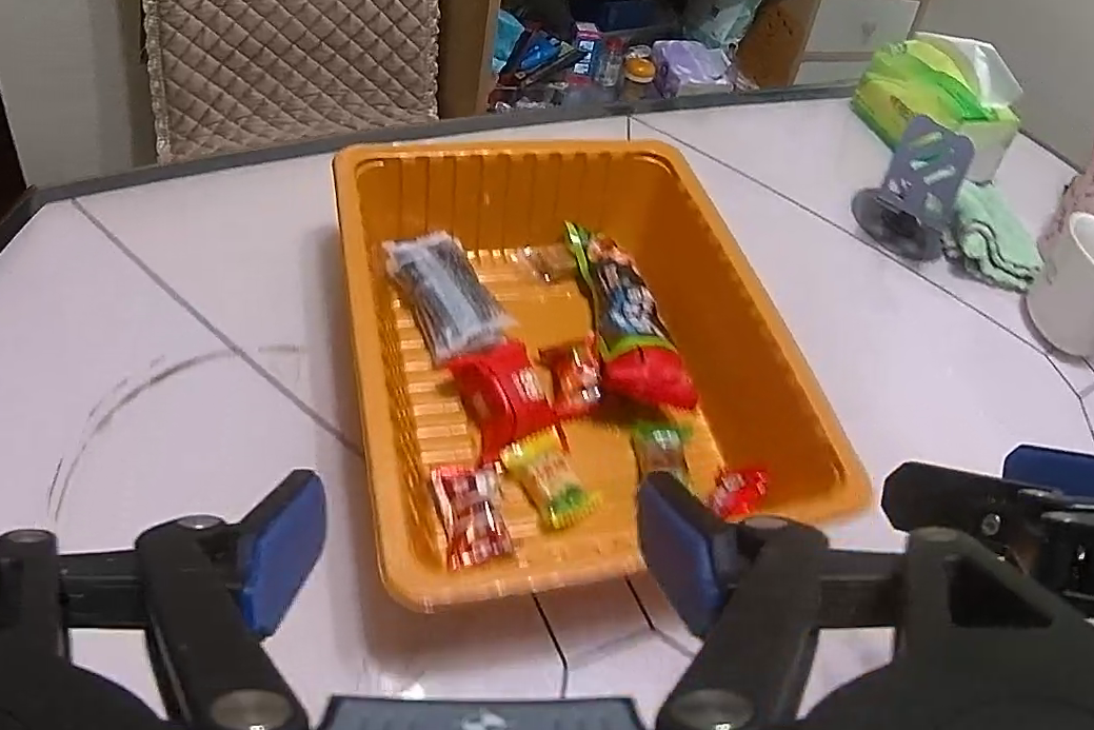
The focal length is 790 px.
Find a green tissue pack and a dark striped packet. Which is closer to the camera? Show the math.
Green tissue pack: at (940, 98), depth ≈ 59.6 cm
Dark striped packet: at (445, 293), depth ≈ 42.9 cm
Depths: 42.9 < 59.6
Closer to the camera: dark striped packet
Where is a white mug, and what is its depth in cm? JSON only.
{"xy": [1093, 282], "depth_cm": 43.9}
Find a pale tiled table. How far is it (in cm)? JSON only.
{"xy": [166, 356], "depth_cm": 40.8}
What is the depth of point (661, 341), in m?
0.415
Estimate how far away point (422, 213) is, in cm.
46.5
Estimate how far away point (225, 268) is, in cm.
46.1
